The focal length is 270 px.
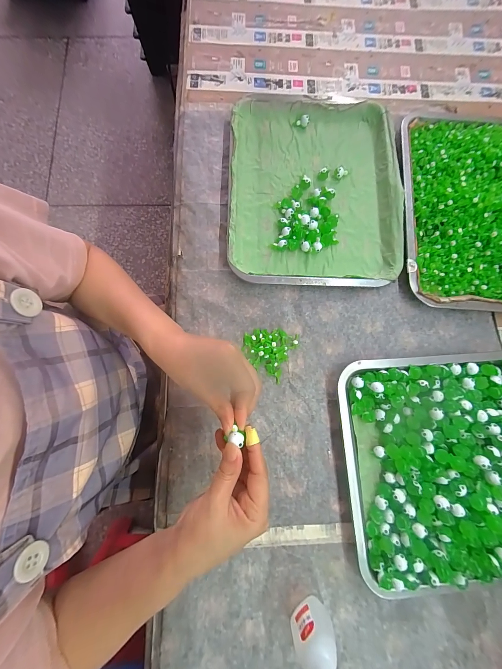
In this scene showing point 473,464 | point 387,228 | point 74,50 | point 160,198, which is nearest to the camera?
point 473,464

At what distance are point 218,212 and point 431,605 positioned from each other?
0.562 m

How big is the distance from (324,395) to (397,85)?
515mm

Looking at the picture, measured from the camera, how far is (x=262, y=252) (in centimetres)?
38.5

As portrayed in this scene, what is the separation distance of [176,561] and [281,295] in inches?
11.84

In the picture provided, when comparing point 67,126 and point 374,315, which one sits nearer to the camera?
point 374,315

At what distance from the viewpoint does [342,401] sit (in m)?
0.358

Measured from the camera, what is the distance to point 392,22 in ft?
1.451

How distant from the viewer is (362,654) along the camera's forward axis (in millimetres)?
327

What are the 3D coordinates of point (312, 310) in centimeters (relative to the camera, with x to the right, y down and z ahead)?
(8.7, -3.7, 37.9)

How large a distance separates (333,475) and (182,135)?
1.753 ft

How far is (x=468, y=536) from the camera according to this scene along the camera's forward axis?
0.991 ft

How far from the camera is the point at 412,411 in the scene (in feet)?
1.147

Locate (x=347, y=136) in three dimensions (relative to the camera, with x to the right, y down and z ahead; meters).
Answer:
(0.151, -0.311, 0.407)

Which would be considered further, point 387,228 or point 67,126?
point 67,126

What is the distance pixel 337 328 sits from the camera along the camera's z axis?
37.8cm

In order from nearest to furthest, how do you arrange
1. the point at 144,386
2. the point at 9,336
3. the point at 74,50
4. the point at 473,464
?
the point at 9,336 < the point at 473,464 < the point at 144,386 < the point at 74,50

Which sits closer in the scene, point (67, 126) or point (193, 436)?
point (193, 436)

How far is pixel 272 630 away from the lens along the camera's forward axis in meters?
0.327

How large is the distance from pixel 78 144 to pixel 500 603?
1841 millimetres

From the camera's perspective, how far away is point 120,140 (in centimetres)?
121.1

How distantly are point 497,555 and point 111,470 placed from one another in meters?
0.424

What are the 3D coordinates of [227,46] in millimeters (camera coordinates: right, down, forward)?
(-39, -488, 430)
